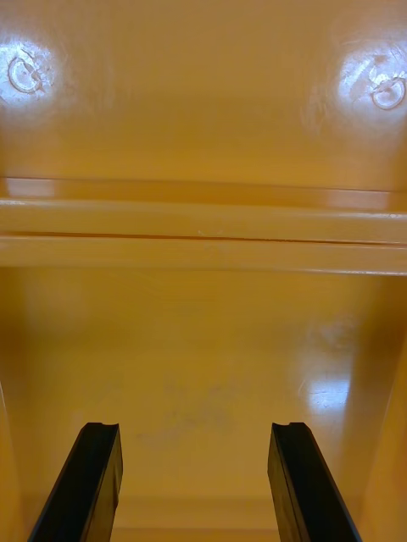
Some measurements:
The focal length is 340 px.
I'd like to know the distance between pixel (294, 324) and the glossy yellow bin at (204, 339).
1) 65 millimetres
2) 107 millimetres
1
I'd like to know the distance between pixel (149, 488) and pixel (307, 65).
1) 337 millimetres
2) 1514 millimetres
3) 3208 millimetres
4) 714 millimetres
1
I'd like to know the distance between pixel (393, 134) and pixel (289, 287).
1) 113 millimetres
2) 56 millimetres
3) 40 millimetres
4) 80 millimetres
1
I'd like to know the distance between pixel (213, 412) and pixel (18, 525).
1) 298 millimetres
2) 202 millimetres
2
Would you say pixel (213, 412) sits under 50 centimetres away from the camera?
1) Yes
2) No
1
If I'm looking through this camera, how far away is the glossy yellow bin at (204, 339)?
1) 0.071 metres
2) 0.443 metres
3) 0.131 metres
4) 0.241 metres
4
